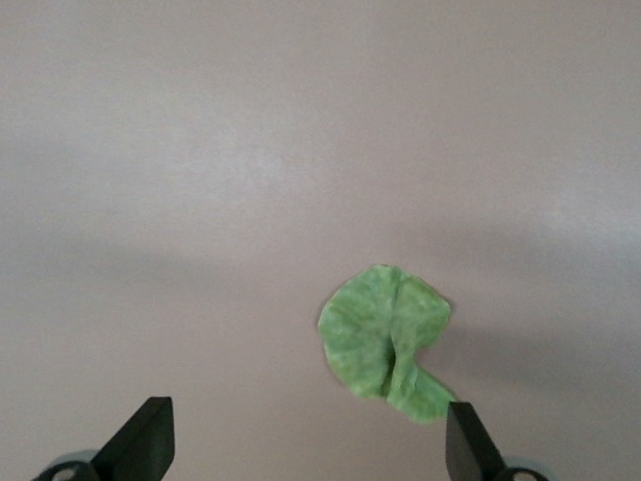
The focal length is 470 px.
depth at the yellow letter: Not in the image
lettuce (x, y): (366, 338)
